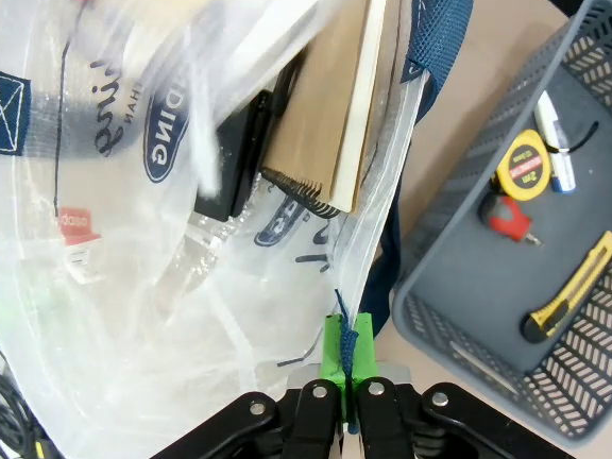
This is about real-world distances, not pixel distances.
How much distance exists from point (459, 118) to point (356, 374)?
284 mm

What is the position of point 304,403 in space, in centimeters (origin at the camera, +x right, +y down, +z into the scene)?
(0.0, 4.7, 9.8)

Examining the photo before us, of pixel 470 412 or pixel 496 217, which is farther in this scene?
pixel 496 217

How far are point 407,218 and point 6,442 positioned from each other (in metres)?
0.997

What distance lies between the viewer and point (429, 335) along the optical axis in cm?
25.7

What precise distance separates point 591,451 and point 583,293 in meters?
0.207

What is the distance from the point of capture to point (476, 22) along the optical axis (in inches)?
12.54

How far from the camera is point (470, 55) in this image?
0.322m

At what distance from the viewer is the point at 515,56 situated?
31.4 centimetres

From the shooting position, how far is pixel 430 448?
0.306 ft

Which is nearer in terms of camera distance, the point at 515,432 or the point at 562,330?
the point at 515,432

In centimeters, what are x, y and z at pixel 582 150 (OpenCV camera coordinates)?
(27.2, -8.0, 30.7)

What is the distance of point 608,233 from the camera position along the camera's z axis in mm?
304

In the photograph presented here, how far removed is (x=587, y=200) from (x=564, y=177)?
0.143 feet

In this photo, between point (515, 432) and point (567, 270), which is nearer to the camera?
point (515, 432)

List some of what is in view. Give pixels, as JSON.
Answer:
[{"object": "basket", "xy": [478, 342]}, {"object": "bag", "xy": [106, 242]}]

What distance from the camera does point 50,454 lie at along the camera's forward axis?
595 mm

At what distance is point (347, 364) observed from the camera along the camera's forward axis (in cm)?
12.1
